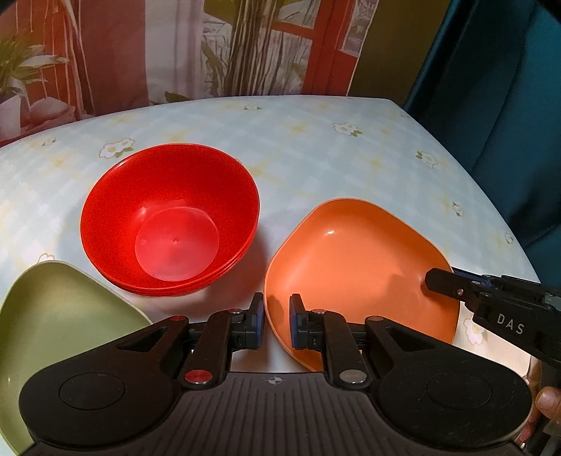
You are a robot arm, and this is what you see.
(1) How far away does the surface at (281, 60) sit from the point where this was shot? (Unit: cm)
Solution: Approx. 36.4 cm
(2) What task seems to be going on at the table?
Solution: Picking up or moving dishes
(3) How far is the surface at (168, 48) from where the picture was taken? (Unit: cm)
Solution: Approx. 30.0 cm
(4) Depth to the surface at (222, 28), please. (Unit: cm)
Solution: Approx. 29.8 cm
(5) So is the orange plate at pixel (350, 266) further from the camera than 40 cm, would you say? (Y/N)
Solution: N
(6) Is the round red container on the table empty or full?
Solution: Empty
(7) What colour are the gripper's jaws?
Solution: The gripper's jaws are black.
